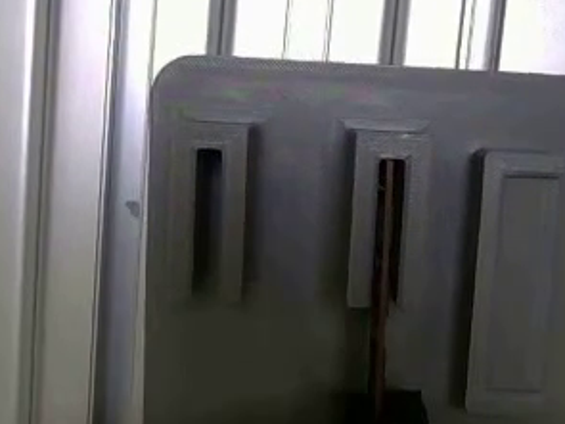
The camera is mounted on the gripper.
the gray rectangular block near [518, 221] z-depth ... 17 cm.
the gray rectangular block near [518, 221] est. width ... 2 cm.
